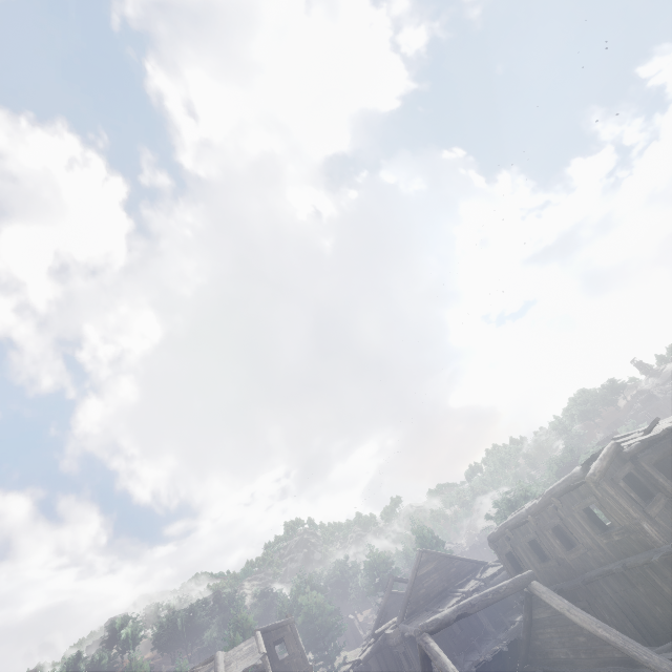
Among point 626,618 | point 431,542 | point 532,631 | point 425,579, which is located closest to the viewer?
point 626,618

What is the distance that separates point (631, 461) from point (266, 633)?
23684 millimetres

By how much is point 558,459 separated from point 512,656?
40.4m

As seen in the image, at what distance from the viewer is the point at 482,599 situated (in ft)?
42.2

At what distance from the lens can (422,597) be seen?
24.3 meters

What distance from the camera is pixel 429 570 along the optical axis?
2556 cm

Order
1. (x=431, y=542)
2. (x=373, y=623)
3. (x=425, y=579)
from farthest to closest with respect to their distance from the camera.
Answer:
(x=431, y=542)
(x=373, y=623)
(x=425, y=579)

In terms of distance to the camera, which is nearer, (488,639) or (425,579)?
(488,639)

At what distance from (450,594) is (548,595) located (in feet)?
47.2

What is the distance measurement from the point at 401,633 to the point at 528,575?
1407 centimetres

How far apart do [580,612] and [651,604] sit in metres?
2.76

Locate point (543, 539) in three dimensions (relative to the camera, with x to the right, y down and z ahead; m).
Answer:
(9.46, 9.27, 15.33)

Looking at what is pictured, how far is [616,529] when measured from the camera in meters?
12.0

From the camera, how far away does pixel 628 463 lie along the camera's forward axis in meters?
12.9

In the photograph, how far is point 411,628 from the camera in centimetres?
2134

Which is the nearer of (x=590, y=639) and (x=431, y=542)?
(x=590, y=639)

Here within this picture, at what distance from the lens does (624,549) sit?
475 inches

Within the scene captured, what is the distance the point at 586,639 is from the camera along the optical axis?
36.5 feet

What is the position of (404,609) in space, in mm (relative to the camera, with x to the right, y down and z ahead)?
(4826, 19194, 23578)

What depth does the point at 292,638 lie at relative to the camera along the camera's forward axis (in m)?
22.1

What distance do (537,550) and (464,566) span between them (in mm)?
12629

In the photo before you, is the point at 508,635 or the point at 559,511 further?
the point at 508,635

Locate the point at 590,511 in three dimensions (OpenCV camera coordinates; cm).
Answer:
(993, 686, 1310)
